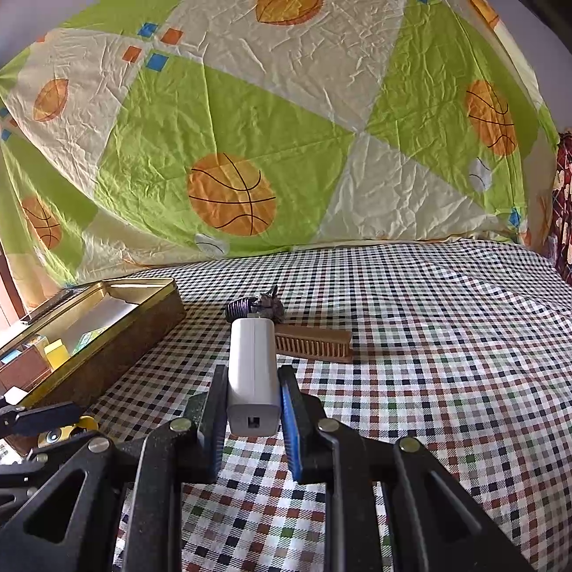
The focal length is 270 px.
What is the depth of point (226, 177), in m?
0.43
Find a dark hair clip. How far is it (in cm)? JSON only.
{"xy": [248, 307], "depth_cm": 26.1}
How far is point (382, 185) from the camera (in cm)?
39.0
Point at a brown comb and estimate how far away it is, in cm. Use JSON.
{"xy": [314, 346], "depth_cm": 22.5}
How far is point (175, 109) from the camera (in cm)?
37.8
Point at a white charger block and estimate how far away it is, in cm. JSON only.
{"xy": [253, 374], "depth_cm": 10.5}
